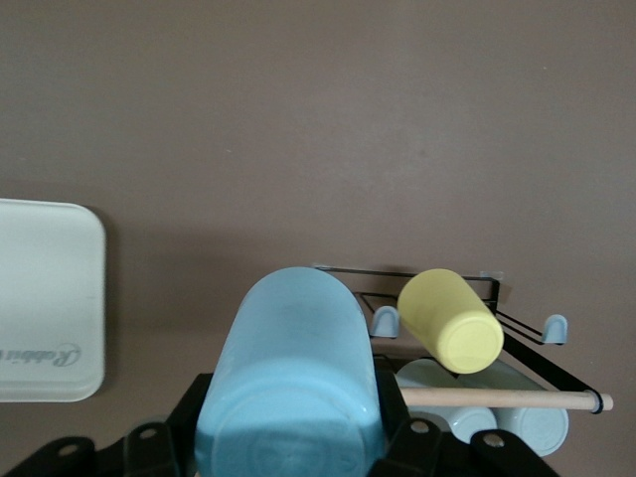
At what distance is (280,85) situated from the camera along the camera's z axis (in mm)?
415

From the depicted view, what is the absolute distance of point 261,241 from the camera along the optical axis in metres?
0.437

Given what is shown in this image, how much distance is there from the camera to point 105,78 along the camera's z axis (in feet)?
1.287

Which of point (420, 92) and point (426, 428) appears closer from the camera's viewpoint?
point (426, 428)

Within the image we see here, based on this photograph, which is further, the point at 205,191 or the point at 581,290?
the point at 581,290

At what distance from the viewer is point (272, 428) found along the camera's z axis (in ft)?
0.365

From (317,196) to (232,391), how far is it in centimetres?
34.0

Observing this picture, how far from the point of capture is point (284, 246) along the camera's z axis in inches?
17.36

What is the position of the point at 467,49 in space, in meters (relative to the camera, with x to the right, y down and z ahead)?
(0.166, -0.220, 0.434)

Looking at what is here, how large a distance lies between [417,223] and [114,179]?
341 millimetres

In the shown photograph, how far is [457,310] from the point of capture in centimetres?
31.3

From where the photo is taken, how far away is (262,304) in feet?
0.519

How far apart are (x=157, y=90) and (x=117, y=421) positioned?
0.376 metres

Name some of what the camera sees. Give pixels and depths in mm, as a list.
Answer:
- rack (497, 399): 303 mm
- blue cup (289, 389): 111 mm

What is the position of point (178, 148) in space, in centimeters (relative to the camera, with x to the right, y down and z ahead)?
(-15.3, -10.1, 41.1)

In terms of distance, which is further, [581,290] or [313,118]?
[581,290]

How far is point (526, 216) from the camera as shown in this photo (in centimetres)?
47.2

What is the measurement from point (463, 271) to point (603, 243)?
0.192m
